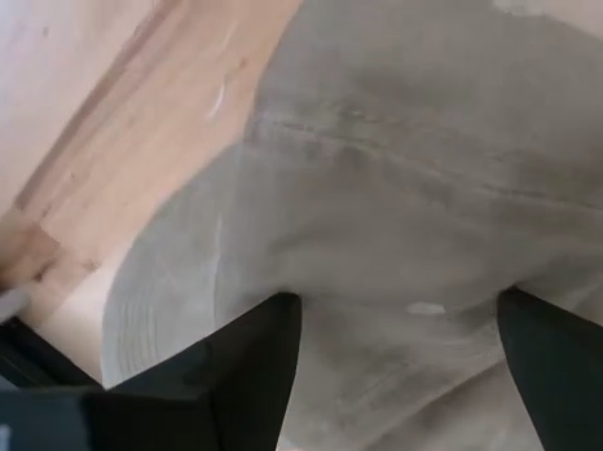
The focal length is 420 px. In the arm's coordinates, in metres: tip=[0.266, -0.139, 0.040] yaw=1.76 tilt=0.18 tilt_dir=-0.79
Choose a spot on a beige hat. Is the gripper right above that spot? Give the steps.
Beige hat: pixel (457, 162)
Going straight down, the gripper lands at: (407, 271)
Gap right in the picture ≈ 0.012 m
Gap up in the picture ≈ 0.031 m
Picture right, in the arm's axes = (cos(yaw), sin(yaw)) = (cos(1.76), sin(1.76)) = (-0.188, 0.982)
Picture up, in the arm's axes = (-sin(yaw), cos(yaw)) = (-0.982, -0.188)
Move = gap right × picture right + gap up × picture up = 0.012 × (-0.188, 0.982) + 0.031 × (-0.982, -0.188) = (-0.033, 0.006) m
New position = tip + move = (0.266, -0.139) + (-0.033, 0.006) = (0.233, -0.133) m
Distance to move = √((-0.033)² + 0.006²) = 0.034 m
Lined up (within 0.02 m)? 0.034 ≥ 0.02, so no
